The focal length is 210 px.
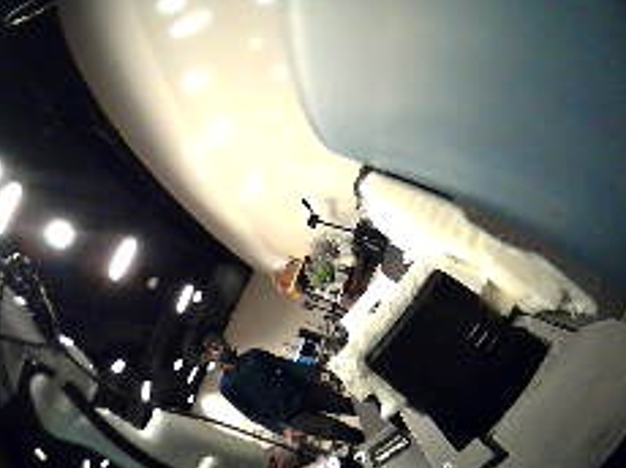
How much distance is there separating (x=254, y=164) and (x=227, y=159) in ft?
0.822

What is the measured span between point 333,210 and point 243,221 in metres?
1.444

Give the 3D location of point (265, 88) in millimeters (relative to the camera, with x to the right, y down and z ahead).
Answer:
(-213, -615, 758)

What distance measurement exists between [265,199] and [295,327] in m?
4.589

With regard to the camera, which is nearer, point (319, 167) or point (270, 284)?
point (319, 167)

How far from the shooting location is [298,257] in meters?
2.995

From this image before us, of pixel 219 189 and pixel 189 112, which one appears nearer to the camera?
pixel 189 112

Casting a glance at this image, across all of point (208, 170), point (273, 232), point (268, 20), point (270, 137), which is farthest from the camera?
point (273, 232)

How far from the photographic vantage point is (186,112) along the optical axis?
3.567 feet

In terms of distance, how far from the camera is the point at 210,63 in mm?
706

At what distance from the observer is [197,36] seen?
57.8cm

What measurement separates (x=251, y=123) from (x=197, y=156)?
851 mm

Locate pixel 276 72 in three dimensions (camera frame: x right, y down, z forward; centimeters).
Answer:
(-15.3, -62.5, 66.8)

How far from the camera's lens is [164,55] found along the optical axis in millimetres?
705

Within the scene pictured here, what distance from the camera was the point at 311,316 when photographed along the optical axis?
544.6cm

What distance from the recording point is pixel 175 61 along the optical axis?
0.730m

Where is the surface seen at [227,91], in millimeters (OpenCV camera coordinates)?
(-430, -681, 838)

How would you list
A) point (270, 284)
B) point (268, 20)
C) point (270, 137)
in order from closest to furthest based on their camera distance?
point (268, 20), point (270, 137), point (270, 284)

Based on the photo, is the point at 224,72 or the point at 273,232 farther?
the point at 273,232

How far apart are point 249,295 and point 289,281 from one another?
12.145ft

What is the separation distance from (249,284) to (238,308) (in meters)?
0.785

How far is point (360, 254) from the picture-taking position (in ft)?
5.579

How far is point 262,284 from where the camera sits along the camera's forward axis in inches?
236.35
